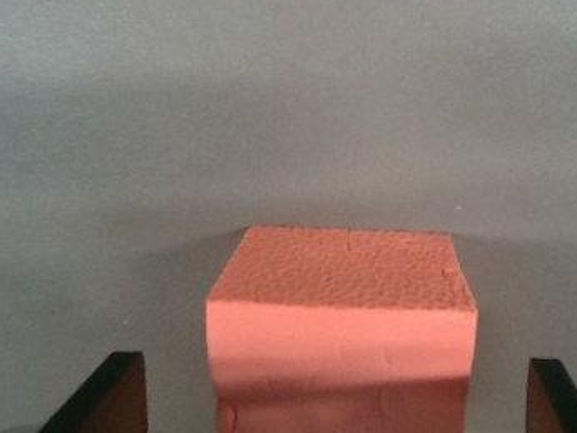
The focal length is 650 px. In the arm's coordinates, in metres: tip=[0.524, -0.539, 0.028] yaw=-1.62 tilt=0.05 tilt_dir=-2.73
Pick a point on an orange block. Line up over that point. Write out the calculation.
Orange block: pixel (342, 333)
Spot straight below the gripper: (337, 394)
Error right in the picture ~ 0.003 m
Error up in the picture ~ 0.027 m
Picture right, in the arm's axes = (cos(yaw), sin(yaw)) = (cos(-1.62), sin(-1.62)) = (-0.049, -0.999)
Picture up, in the arm's axes = (-sin(yaw), cos(yaw)) = (0.999, -0.049)
Move = error right * picture right + error up * picture up = 0.003 * (-0.049, -0.999) + 0.027 * (0.999, -0.049) = (0.027, -0.004) m
New position = tip + move = (0.524, -0.539) + (0.027, -0.004) = (0.551, -0.543) m
Length of the move = sqrt(0.027**2 + (-0.004)**2) = 0.027 m
Lined up already (within 0.02 m)? 0.027 >= 0.02, so no
